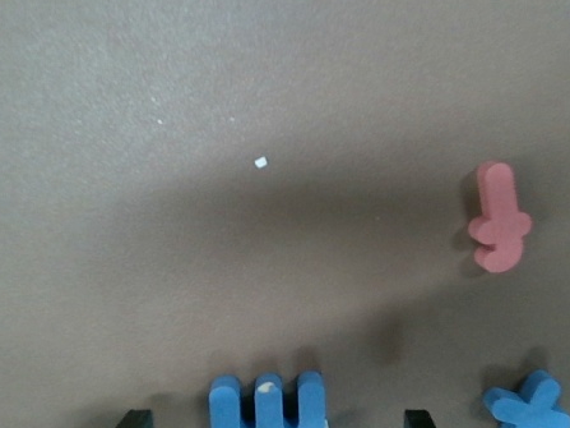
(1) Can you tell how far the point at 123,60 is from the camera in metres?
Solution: 0.144 m.
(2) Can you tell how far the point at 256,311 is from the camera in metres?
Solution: 0.155 m.
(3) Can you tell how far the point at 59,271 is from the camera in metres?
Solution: 0.152 m.
